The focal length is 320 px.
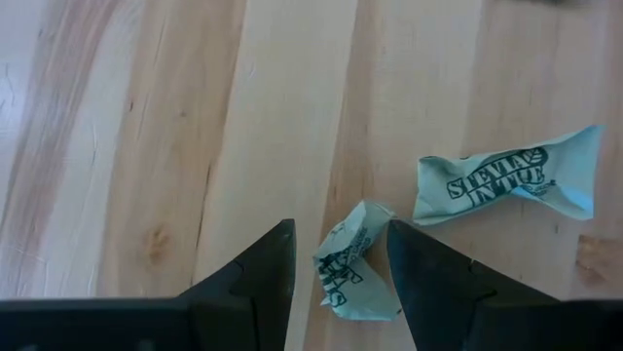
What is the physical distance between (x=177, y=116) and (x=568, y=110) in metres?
0.144

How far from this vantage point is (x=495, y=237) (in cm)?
11.1

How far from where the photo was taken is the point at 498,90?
0.113 meters

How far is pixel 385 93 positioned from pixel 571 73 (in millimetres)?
66

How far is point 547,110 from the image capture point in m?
0.112

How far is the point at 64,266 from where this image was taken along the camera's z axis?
124 mm

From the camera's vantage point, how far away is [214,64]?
4.82 inches

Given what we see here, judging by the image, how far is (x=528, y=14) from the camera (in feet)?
0.372

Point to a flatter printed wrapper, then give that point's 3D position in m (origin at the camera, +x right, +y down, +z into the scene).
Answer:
(506,180), at (0.062, 0.001, 0.101)

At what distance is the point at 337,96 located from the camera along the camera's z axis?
0.118 meters

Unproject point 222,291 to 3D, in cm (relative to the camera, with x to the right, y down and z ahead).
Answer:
(-1.8, 2.2, 6.0)

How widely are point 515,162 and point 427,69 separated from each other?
44mm

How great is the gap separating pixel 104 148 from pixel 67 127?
0.061 ft

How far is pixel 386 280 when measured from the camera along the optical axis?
11.3 centimetres

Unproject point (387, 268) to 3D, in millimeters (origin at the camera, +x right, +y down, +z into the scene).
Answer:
(27, 32, 113)
